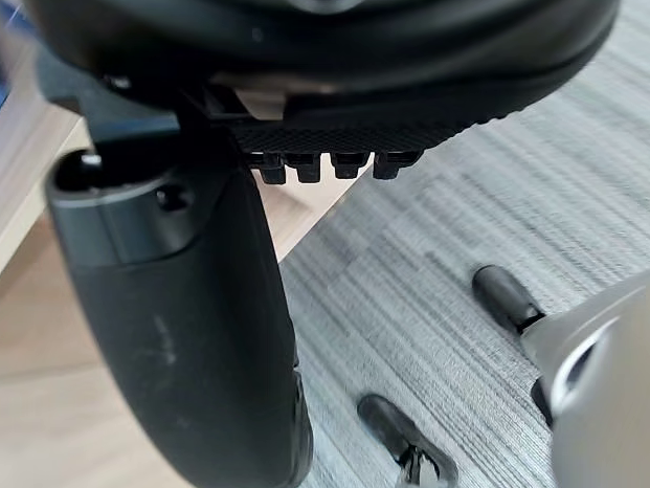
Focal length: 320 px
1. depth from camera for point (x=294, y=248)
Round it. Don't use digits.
Seventy centimetres
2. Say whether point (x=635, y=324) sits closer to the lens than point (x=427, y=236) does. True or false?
True
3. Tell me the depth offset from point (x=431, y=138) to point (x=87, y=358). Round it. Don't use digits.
Forty-four centimetres
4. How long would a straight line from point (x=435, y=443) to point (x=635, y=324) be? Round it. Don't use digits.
Fifty-four centimetres
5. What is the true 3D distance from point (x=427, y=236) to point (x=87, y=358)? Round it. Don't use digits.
Sixty-one centimetres
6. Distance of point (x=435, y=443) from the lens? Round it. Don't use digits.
Fifty-four centimetres
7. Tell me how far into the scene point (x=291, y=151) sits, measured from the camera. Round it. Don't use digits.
Eight centimetres
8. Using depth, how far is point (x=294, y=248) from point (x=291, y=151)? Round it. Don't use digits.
Sixty-three centimetres
